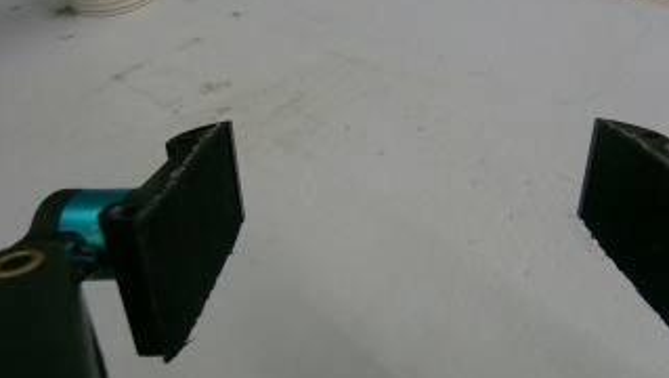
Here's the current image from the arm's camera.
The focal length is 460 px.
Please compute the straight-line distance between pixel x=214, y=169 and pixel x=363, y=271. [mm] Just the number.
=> 121
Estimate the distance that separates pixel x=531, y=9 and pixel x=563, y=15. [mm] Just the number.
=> 27
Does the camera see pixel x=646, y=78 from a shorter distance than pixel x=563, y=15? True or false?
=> True.
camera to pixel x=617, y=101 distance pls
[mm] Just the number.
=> 278
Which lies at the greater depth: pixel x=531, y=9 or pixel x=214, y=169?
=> pixel x=531, y=9
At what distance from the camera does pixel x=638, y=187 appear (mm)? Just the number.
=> 85
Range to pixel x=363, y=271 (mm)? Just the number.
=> 206
